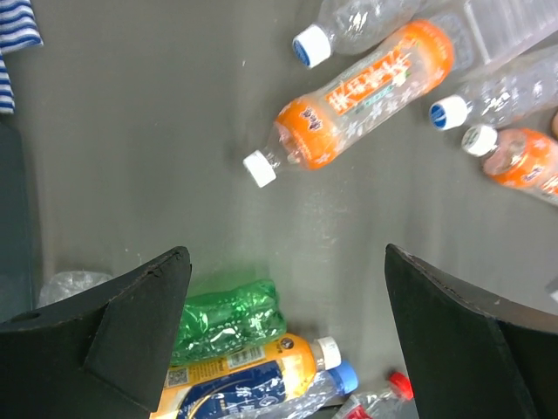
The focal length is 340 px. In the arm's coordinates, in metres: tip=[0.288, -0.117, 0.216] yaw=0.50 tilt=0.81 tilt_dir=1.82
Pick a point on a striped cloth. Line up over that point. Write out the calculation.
Striped cloth: pixel (18, 26)
Spot straight below the gripper: (238, 211)
Offset right in the picture: about -0.176 m
Offset up in the picture: about 0.157 m
Picture right, in the arm's axes = (cos(yaw), sin(yaw)) = (cos(0.50), sin(0.50)) = (0.878, 0.479)
Picture up, in the arm's axes = (-sin(yaw), cos(yaw)) = (-0.479, 0.878)
Move = offset right * picture right + offset up * picture up = -0.176 * (0.878, 0.479) + 0.157 * (-0.479, 0.878) = (-0.230, 0.054) m
Goal = tip + move = (0.288, -0.117) + (-0.230, 0.054) = (0.058, -0.063) m
Distance to move = sqrt((-0.230)^2 + 0.054^2) = 0.236 m
Lined up to begin with (within 0.02 m)? 0.236 >= 0.02, so no
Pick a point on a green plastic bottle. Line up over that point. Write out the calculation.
Green plastic bottle: pixel (221, 323)
Spot straight below the gripper: (238, 211)
Offset right in the picture: about -0.020 m
Offset up in the picture: about -0.094 m
Picture right, in the arm's axes = (cos(yaw), sin(yaw)) = (cos(0.50), sin(0.50)) = (0.878, 0.479)
Picture up, in the arm's axes = (-sin(yaw), cos(yaw)) = (-0.479, 0.878)
Move = offset right * picture right + offset up * picture up = -0.020 * (0.878, 0.479) + (-0.094) * (-0.479, 0.878) = (0.027, -0.092) m
Goal = tip + move = (0.288, -0.117) + (0.027, -0.092) = (0.315, -0.209) m
Distance to move = sqrt(0.027^2 + (-0.092)^2) = 0.096 m
Lined up to begin with (within 0.02 m)? 0.096 >= 0.02, so no
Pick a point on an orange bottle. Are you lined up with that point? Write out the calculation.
Orange bottle: pixel (323, 122)
Spot straight below the gripper: (238, 211)
Offset right in the picture: about 0.065 m
Offset up in the picture: about 0.080 m
Picture right, in the arm's axes = (cos(yaw), sin(yaw)) = (cos(0.50), sin(0.50)) = (0.878, 0.479)
Picture up, in the arm's axes = (-sin(yaw), cos(yaw)) = (-0.479, 0.878)
Move = offset right * picture right + offset up * picture up = 0.065 * (0.878, 0.479) + 0.080 * (-0.479, 0.878) = (0.019, 0.101) m
Goal = tip + move = (0.288, -0.117) + (0.019, 0.101) = (0.307, -0.016) m
Distance to move = sqrt(0.019^2 + 0.101^2) = 0.103 m
Lined up (within 0.02 m)? 0.103 >= 0.02, so no
